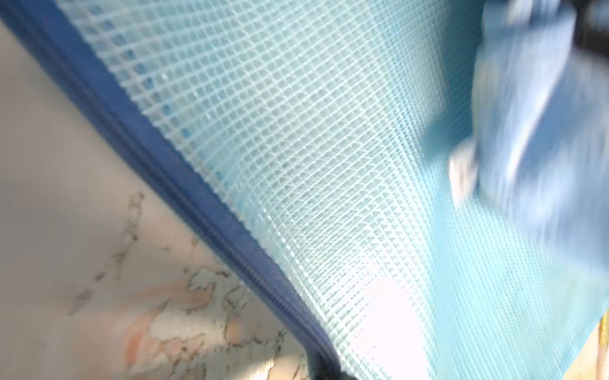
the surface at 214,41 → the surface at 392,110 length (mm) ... 58
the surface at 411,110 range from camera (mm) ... 105
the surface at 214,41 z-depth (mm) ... 83
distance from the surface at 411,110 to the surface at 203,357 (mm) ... 103
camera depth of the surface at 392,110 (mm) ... 102
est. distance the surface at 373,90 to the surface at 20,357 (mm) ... 118
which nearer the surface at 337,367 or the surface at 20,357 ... surface at 20,357
